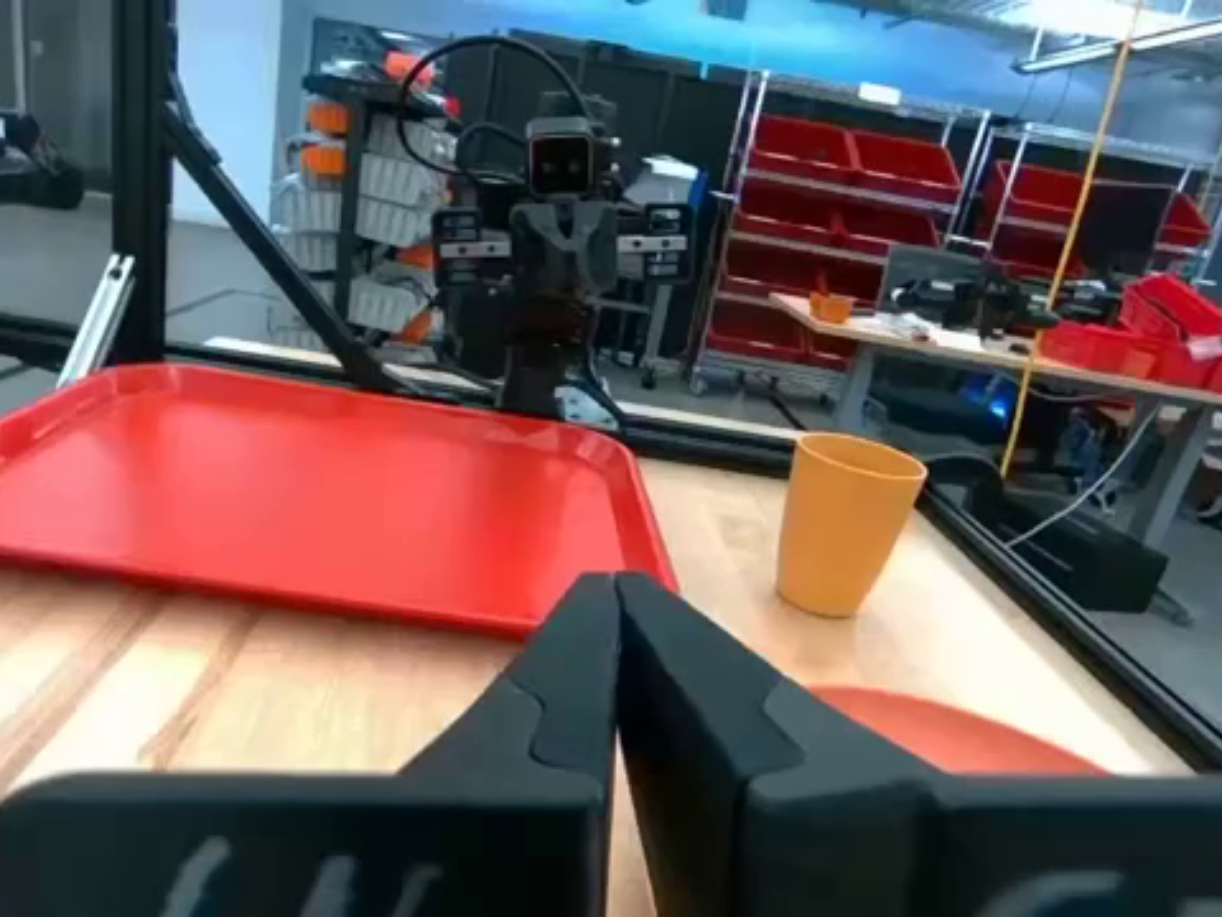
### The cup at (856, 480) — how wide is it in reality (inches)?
~2.5 inches

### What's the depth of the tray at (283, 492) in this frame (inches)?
~21.5 inches

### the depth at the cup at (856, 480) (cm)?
~47.6 centimeters

